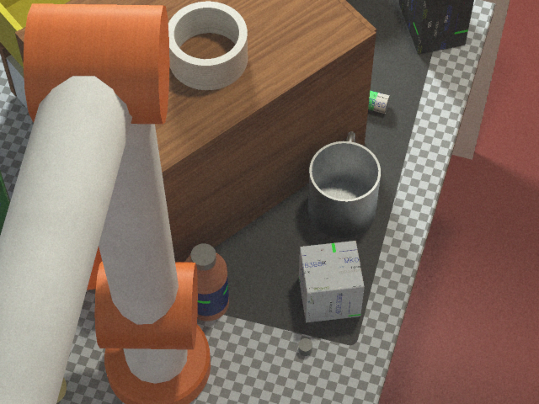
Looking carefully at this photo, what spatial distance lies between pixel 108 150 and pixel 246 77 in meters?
0.556

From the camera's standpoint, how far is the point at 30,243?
3.265 feet

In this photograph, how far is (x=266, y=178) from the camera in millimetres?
1696

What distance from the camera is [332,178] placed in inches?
70.14

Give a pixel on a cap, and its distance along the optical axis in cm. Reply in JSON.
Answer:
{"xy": [305, 347], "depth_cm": 165.1}

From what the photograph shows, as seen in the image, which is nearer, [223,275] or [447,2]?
[223,275]

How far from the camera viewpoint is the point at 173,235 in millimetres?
1638

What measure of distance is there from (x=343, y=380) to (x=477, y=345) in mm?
877

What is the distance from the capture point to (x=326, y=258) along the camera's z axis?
163.7cm

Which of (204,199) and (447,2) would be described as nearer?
(204,199)

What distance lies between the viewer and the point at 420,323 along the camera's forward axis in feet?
8.177

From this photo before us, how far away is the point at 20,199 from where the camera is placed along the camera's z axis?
101.6 centimetres

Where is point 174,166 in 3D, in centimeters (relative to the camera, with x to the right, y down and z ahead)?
(-10.8, -4.1, 151.9)

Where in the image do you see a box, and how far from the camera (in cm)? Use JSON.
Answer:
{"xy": [331, 281], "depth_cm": 162.1}

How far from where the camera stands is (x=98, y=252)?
1669 mm

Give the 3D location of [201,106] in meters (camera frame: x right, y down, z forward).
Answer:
(-0.079, -0.111, 1.556)

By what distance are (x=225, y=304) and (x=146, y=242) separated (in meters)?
0.385

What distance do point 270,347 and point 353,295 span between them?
0.414 feet
